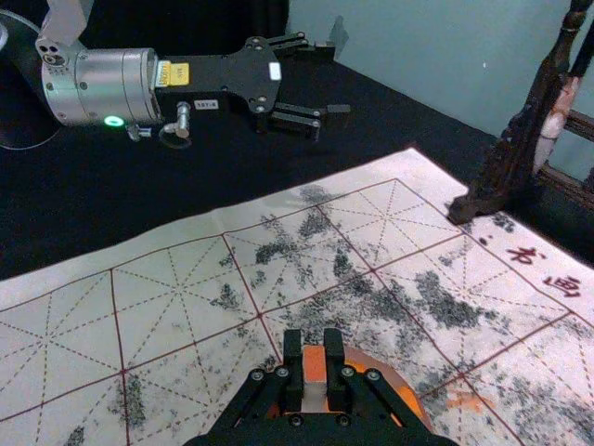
Going by depth from the camera, is point column 463, row 222 the nearer one relative to point column 25, row 84? Answer yes or no.
Answer: No.
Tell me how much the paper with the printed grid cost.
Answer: Can't tell from the photo.
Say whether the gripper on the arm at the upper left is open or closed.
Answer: The gripper at the upper left is open.
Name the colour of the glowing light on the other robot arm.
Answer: Green.
Tell me if point column 52, row 340 is beyond 0.6 meters from the camera. Answer yes or no.
Answer: No.
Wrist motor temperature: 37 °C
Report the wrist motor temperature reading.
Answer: 37 °C.
